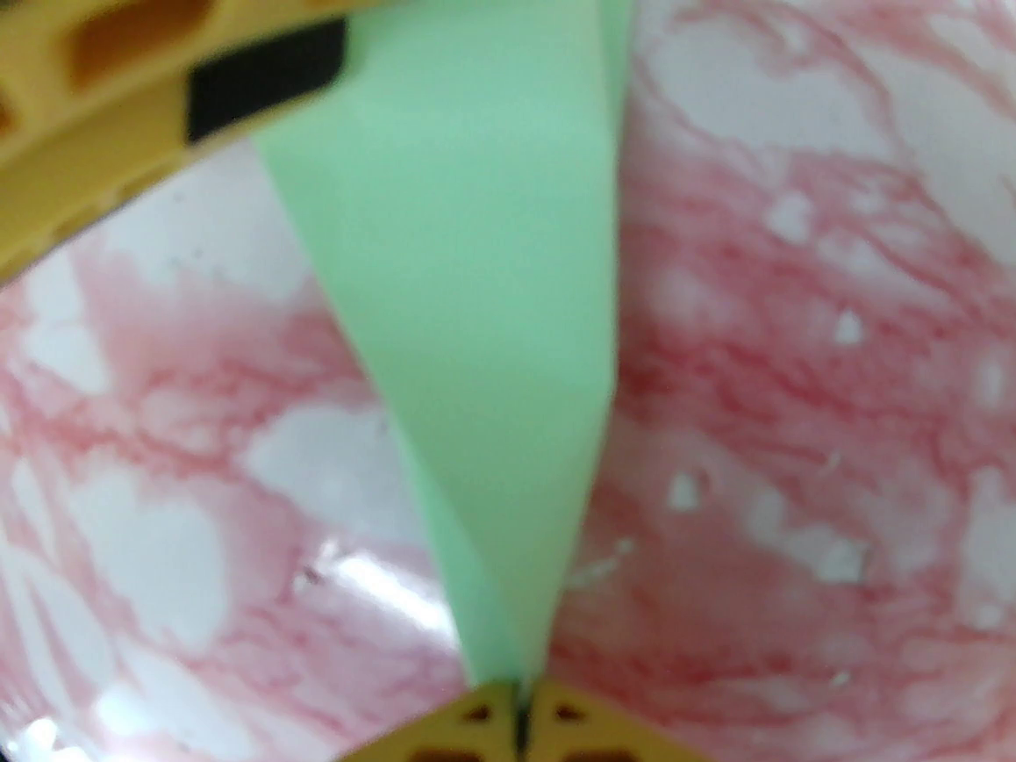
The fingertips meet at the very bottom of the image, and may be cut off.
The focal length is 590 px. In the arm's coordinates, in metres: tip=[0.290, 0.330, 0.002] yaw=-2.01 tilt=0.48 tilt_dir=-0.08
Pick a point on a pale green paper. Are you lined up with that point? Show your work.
Pale green paper: at (446, 185)
Spot straight below the gripper: (548, 705)
Error right in the image ≈ -0.014 m
Error up in the image ≈ 0.087 m
Image right, in the arm's axes = (cos(yaw), sin(yaw)) = (cos(-2.01), sin(-2.01)) = (-0.425, -0.905)
Image up, in the arm's axes = (-sin(yaw), cos(yaw)) = (0.905, -0.425)
Move = error right × image right + error up × image up = -0.014 × (-0.425, -0.905) + 0.087 × (0.905, -0.425) = (0.085, -0.024) m
Target = tip + move = (0.290, 0.330) + (0.085, -0.024) = (0.375, 0.306) m
Distance to move = √(0.085² + (-0.024)²) = 0.088 m
Lined up (within 0.02 m)? 0.088 ≥ 0.02, so no
